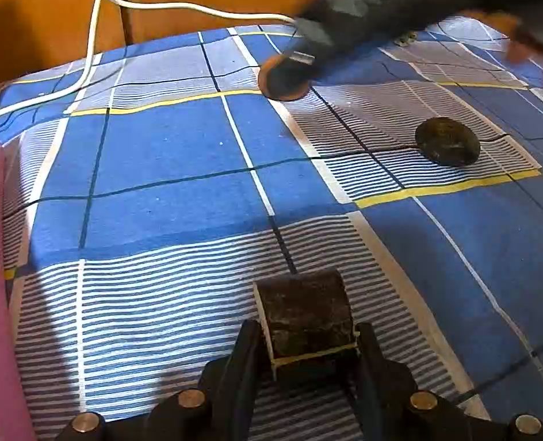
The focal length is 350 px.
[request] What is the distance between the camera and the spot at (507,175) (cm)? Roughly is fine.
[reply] 20 cm
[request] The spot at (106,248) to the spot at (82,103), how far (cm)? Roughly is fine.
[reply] 19 cm
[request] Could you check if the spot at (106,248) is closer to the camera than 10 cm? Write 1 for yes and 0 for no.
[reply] 0
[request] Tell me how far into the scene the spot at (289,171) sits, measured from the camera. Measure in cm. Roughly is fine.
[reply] 20 cm
